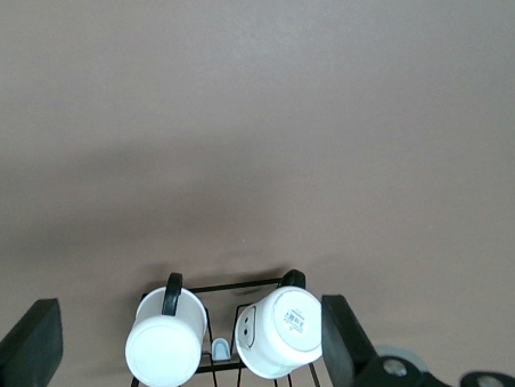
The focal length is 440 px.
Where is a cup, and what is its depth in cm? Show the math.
Position in the image: (164, 341)
Opposite edges: (136, 320), (202, 342)
Size in pixels = √((202 − 136)² + (342 − 320)²) = 70 px
Actual size ≈ 8.0 cm
Distance from the camera = focal length × actual size ÷ size in pixels = 440 × 8.0 ÷ 70 = 50.3 cm
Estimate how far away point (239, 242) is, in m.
0.633
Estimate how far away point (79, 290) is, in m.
0.642
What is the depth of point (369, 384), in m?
0.099
